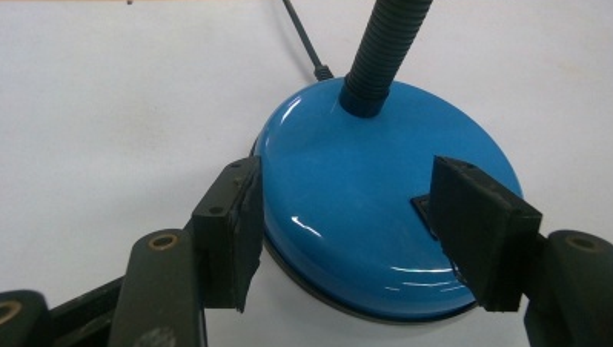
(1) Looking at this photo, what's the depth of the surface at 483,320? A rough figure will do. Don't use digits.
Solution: one hundred forty-one millimetres
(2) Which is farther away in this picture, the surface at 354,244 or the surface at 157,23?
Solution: the surface at 157,23
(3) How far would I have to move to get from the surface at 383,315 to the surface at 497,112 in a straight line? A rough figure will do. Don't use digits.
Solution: one hundred eighty-one millimetres
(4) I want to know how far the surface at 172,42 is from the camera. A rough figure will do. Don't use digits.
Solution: two hundred thirty-four millimetres
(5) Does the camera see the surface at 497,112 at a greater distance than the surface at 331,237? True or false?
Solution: true
